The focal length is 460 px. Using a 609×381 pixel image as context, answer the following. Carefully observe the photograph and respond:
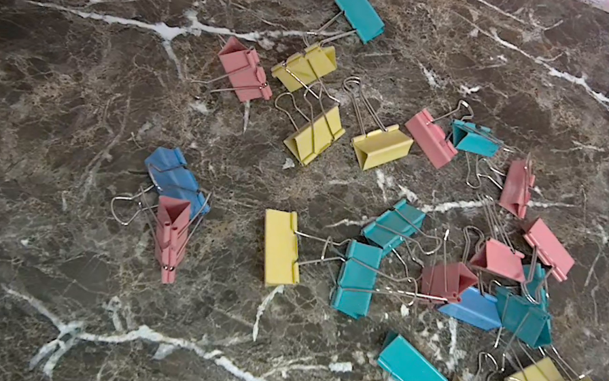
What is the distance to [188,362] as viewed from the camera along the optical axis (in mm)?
319

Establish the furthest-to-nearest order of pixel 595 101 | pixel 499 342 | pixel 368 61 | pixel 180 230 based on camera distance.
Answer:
1. pixel 595 101
2. pixel 368 61
3. pixel 499 342
4. pixel 180 230

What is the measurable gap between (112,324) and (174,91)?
16.5 cm

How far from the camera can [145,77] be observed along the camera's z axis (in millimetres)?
362

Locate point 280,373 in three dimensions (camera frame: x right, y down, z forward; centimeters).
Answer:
(-1.6, 11.9, 33.5)

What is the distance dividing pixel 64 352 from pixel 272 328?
132 millimetres

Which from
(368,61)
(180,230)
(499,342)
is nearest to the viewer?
(180,230)

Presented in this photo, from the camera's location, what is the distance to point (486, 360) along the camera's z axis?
389mm

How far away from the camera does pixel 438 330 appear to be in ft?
1.256

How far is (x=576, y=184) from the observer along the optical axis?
1.566ft

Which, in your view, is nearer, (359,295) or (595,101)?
(359,295)

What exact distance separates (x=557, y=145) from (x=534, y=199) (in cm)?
7.4

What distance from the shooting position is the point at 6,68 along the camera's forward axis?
13.11 inches

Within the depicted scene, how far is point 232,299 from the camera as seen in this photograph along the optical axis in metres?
0.339

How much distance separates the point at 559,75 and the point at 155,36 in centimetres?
44.7

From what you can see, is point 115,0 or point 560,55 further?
point 560,55

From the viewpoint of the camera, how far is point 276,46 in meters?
0.407

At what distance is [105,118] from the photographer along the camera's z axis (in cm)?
34.4

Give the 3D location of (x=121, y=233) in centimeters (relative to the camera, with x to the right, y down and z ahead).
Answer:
(-12.5, 2.6, 32.7)

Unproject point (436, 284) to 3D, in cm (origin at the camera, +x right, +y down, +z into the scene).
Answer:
(10.7, 7.0, 36.8)

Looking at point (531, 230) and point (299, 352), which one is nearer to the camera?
point (299, 352)

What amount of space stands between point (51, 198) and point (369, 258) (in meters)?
0.230

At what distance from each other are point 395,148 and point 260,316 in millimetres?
173
